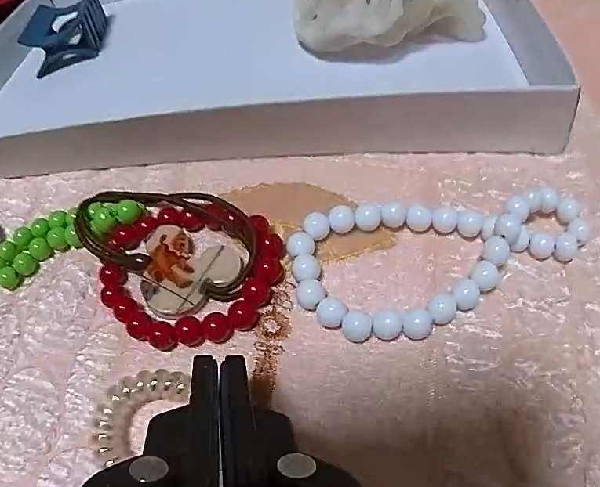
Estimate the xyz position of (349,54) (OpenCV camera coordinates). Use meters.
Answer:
(0.028, -0.096, 0.234)

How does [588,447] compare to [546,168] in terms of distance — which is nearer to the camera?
[588,447]

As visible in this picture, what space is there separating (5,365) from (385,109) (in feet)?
0.557

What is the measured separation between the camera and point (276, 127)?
182mm

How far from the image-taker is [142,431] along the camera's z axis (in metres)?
0.133

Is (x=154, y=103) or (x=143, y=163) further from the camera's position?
(x=154, y=103)

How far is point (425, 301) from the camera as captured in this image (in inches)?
5.94

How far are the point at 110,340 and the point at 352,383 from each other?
0.270 ft

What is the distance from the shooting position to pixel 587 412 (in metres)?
0.120

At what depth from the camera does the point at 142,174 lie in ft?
0.663

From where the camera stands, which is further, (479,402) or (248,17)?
(248,17)

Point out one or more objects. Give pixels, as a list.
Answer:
- gold spiral hair tie [141, 384]
- red bead bracelet [192, 327]
- white bead string [404, 319]

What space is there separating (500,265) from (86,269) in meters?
0.152

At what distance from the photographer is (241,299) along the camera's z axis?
15.5 cm

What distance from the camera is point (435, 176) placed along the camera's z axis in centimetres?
18.2

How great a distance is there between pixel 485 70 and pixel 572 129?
5.4 cm

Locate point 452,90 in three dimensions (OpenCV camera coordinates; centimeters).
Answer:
(5.7, -5.4, 16.3)

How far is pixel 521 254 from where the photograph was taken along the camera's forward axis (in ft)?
0.516
